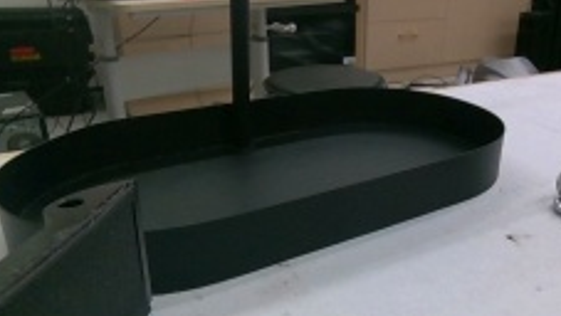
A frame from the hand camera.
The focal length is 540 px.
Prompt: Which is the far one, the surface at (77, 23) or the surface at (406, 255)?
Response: the surface at (77, 23)

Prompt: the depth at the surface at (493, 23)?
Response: approx. 127.6 in

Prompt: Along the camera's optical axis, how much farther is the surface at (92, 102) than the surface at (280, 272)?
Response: approx. 97.5 in

